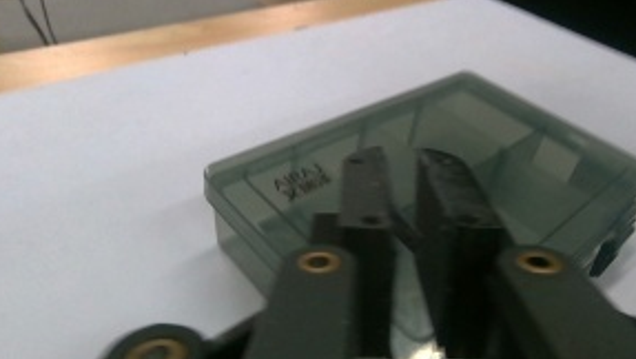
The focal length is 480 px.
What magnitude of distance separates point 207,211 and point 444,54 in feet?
0.96

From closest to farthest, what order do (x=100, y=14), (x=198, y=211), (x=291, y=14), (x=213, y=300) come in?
(x=213, y=300), (x=198, y=211), (x=291, y=14), (x=100, y=14)

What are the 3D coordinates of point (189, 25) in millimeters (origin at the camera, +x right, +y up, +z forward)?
(-129, 156, 495)

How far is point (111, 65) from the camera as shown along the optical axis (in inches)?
16.51

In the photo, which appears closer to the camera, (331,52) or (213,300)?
(213,300)

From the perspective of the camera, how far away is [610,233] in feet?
0.74

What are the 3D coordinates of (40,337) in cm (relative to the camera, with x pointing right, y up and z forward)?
(-11.1, -6.4, 19.9)

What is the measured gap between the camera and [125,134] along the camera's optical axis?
1.017 ft

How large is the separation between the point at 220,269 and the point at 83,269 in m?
0.06

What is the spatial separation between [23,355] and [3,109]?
0.621 ft

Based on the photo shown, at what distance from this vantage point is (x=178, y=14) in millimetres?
2130

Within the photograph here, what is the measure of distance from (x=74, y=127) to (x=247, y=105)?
0.363 feet

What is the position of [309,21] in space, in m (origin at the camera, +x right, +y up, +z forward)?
(-0.009, 0.175, 0.533)

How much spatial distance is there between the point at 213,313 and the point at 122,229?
0.07 meters

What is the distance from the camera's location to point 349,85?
0.39 metres

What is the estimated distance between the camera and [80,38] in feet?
6.23

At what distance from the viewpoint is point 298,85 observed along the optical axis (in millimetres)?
379

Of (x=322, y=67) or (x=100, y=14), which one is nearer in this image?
(x=322, y=67)

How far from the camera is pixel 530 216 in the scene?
0.22m

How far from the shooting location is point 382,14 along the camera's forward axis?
513mm

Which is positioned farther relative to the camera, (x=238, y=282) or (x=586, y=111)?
(x=586, y=111)

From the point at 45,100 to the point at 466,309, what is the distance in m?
0.34

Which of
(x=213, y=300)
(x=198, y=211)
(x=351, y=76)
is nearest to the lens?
(x=213, y=300)
